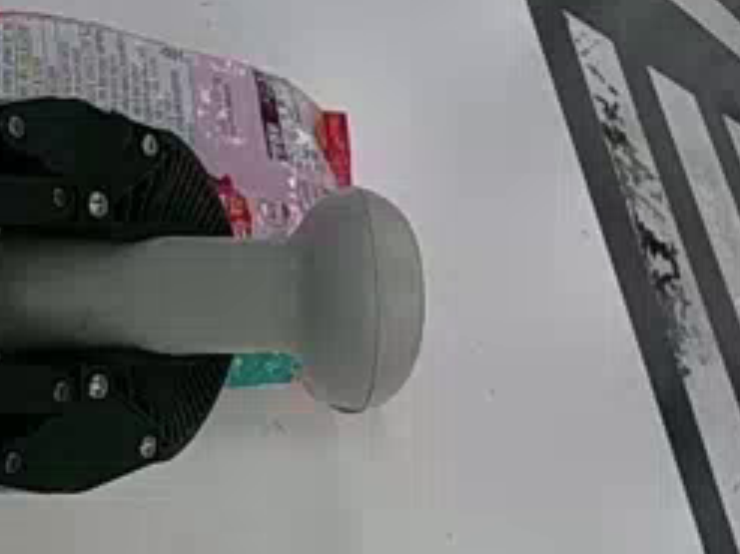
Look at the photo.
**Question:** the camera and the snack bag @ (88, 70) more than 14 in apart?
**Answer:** no

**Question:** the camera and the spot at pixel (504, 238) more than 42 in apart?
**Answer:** no

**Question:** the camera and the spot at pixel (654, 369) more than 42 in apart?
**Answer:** yes

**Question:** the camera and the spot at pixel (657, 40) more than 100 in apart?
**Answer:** yes

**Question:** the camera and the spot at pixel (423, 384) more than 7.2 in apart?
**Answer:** yes

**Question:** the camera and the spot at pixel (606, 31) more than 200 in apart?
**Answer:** no

